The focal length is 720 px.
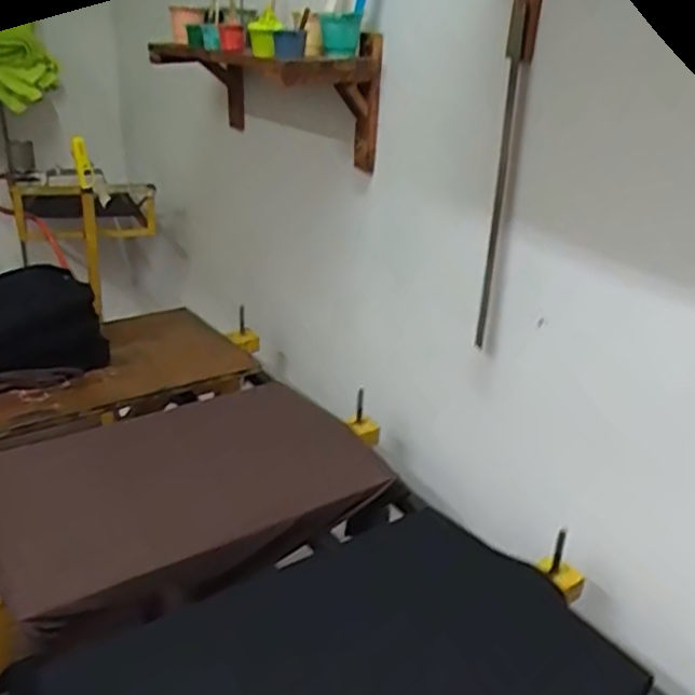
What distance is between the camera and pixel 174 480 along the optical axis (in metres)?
1.28

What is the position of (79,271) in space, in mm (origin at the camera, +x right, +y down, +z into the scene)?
(-984, -279, 2650)

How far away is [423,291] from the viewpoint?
1725mm

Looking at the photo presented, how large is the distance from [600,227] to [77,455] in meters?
0.92

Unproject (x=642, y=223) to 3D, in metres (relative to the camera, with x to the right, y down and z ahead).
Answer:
(0.467, -0.195, 1.142)

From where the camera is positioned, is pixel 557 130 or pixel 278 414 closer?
pixel 557 130

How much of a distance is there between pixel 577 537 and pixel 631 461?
0.638 feet

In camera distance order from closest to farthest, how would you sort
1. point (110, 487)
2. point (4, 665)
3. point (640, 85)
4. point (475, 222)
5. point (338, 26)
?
point (640, 85), point (110, 487), point (338, 26), point (475, 222), point (4, 665)

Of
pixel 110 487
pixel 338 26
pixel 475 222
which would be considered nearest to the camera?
pixel 110 487

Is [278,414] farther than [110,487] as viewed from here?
Yes

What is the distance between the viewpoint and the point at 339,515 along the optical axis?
1.17 meters

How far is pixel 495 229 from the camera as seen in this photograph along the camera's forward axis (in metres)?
1.17

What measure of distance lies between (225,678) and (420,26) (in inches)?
55.01

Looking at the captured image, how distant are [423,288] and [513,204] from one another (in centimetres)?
57.7

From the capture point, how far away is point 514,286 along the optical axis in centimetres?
121.6

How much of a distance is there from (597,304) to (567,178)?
0.22 m

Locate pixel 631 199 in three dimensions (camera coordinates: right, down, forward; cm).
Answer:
(45.0, -23.5, 114.2)

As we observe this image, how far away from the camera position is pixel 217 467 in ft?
4.32

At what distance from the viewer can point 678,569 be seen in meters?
1.18

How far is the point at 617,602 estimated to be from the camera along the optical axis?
1.20 m

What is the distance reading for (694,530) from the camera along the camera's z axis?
46.17 inches

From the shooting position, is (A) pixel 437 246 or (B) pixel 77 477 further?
(A) pixel 437 246

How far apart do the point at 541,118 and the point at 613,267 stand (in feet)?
0.88
